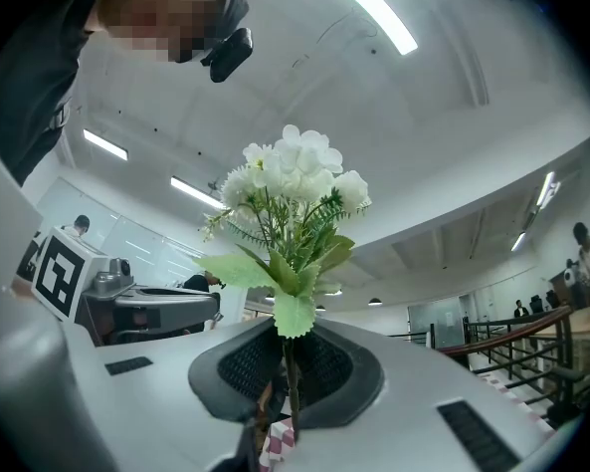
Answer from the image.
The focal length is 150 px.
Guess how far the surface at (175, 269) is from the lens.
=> Roughly 2.43 meters.
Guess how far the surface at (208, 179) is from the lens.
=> Roughly 2.67 meters.
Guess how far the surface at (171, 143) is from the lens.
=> Roughly 1.97 meters.
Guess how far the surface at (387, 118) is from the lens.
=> Roughly 1.54 meters.
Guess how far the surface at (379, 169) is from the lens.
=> Roughly 1.89 meters.
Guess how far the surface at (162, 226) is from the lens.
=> Roughly 2.41 meters.
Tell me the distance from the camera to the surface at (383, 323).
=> Roughly 4.69 meters.
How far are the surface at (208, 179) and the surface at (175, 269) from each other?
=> Roughly 1.91 meters.
